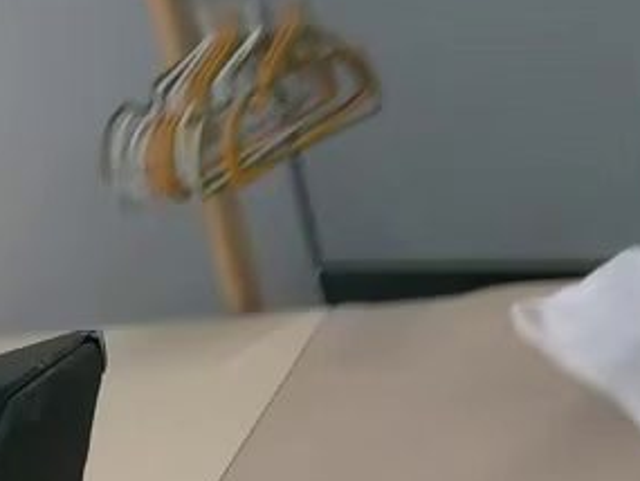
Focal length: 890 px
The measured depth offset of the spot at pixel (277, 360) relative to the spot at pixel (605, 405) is 17 cm.
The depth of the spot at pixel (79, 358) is 9 cm.
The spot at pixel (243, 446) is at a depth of 55 cm.
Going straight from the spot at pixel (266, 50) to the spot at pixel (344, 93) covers 12 cm.
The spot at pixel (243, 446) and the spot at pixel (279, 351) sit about 14 cm from each other.
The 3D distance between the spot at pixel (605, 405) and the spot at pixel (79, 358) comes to 45 cm.
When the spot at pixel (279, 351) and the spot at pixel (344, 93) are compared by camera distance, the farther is the spot at pixel (344, 93).
